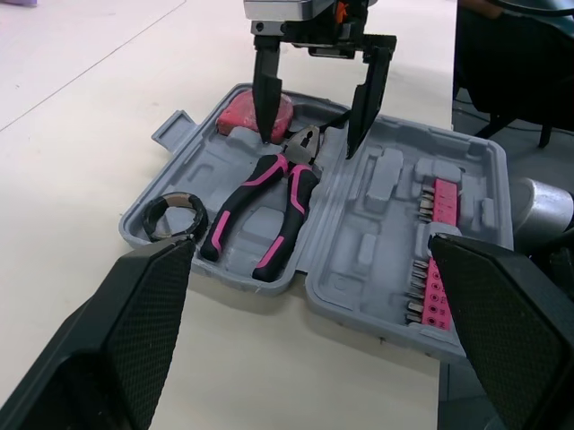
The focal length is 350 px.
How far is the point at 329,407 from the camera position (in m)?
0.18

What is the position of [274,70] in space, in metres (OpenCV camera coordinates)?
(-0.007, -0.110, 0.264)

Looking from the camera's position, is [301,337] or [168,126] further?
[168,126]

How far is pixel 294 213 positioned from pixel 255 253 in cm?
3.8

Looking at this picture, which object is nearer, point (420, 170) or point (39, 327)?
point (39, 327)

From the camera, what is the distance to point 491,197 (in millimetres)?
261

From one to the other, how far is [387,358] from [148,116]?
29.6 cm

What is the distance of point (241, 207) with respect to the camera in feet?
0.80

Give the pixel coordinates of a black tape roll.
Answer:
[170,216]

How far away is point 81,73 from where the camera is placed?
0.39 metres

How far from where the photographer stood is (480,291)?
7.7cm

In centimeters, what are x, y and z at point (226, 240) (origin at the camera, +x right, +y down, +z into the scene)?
(-3.8, 1.6, 23.6)

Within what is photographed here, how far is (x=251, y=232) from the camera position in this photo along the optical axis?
24.3 centimetres

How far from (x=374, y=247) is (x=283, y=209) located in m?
0.07

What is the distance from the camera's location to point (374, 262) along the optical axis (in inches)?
8.92

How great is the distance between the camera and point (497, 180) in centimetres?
26.8

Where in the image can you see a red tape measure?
[239, 112]

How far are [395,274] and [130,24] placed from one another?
1.572ft
